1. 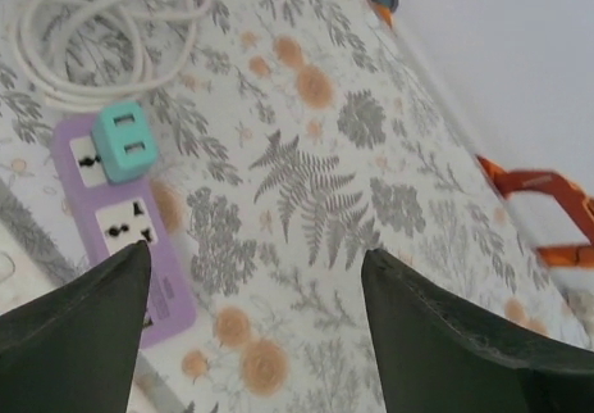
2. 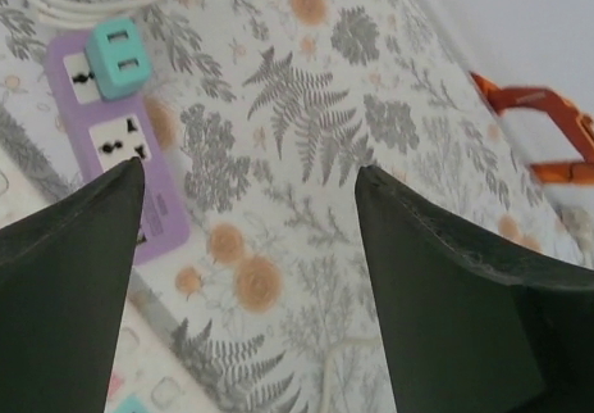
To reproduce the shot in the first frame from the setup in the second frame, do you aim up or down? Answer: up
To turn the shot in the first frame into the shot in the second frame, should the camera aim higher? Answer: no
